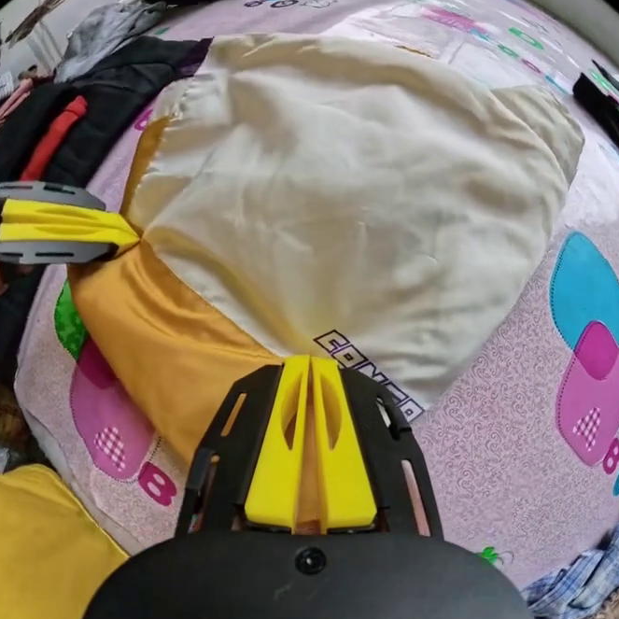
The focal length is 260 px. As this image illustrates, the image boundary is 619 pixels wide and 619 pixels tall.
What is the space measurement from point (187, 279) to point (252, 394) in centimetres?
10.5

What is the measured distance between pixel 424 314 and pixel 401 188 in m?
0.075

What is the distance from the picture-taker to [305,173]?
14.7 cm

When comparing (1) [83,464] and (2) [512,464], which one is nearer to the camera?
(2) [512,464]

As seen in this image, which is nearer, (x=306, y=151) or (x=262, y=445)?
(x=262, y=445)

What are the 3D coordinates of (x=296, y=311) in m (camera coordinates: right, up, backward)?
(-0.007, -0.001, -0.151)

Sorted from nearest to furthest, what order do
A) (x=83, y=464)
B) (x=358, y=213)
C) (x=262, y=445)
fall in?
1. (x=262, y=445)
2. (x=358, y=213)
3. (x=83, y=464)

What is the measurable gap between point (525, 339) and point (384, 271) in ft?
0.455

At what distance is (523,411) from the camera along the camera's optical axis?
15.8cm

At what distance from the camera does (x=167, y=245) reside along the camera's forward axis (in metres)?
0.164

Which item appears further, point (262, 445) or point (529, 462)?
point (529, 462)

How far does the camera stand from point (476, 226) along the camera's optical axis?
0.473ft

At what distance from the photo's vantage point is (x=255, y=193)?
0.493 feet

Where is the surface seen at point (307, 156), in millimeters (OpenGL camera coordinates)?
(-1, 93, -149)

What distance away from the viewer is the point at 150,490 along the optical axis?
6.92 inches

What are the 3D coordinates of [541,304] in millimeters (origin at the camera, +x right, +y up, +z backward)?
(192, 13, -171)

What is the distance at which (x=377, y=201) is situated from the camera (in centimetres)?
14.4

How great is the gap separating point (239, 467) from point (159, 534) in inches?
9.25

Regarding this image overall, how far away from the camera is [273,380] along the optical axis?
9.9 cm

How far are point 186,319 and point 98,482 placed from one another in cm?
22.5

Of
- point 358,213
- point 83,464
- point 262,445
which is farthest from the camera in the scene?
point 83,464

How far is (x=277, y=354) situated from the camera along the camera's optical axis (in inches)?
5.99

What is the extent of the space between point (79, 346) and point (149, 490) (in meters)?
0.161
